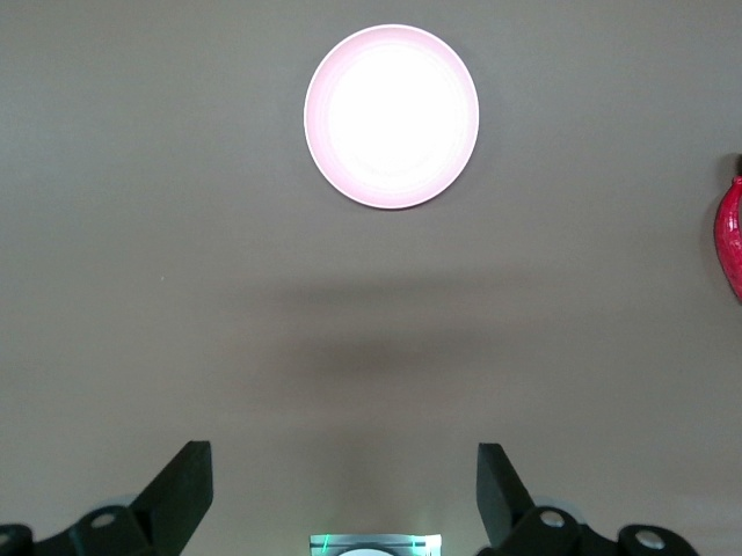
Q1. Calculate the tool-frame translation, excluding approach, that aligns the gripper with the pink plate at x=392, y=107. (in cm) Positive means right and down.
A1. [3.0, -23.3]

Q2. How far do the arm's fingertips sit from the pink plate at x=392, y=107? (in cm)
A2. 44.2

